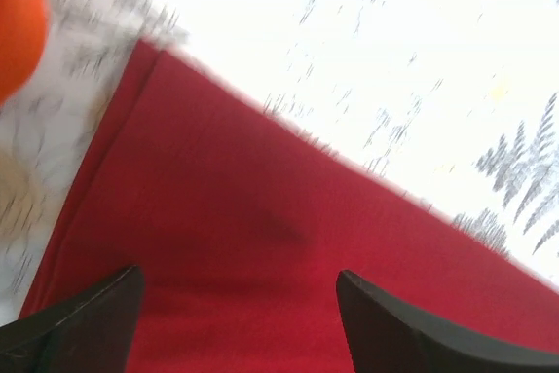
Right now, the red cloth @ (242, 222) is 1 inch from the gripper tips.
